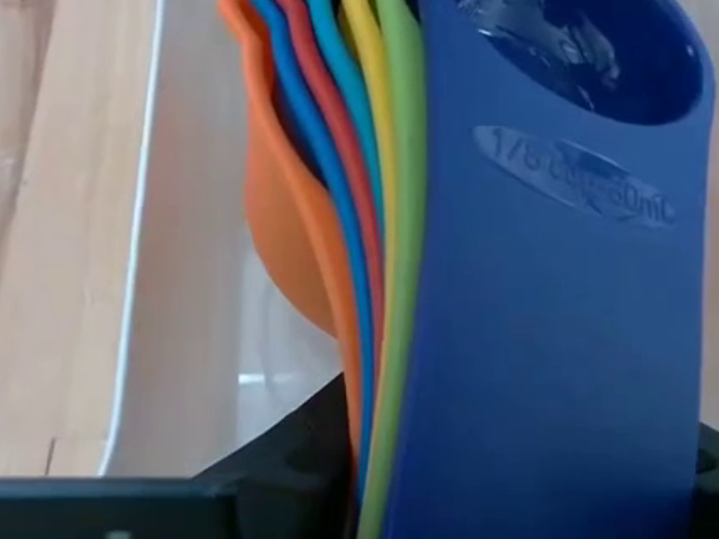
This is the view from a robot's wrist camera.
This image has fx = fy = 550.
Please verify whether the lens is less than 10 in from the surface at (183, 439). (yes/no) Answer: yes
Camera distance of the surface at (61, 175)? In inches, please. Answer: 7.5
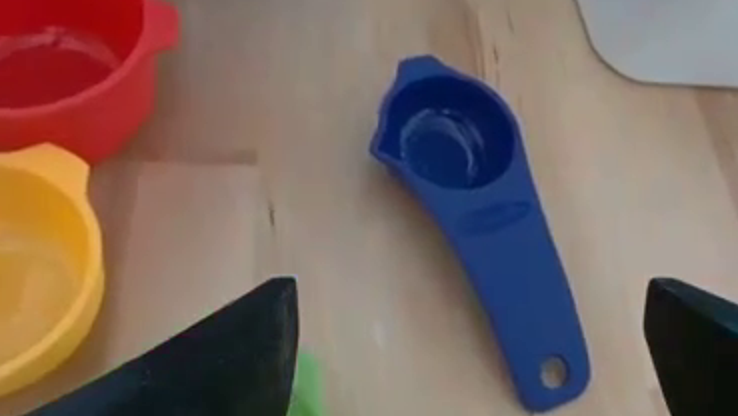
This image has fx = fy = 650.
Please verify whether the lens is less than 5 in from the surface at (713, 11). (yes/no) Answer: no
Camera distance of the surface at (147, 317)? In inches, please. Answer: 8.3
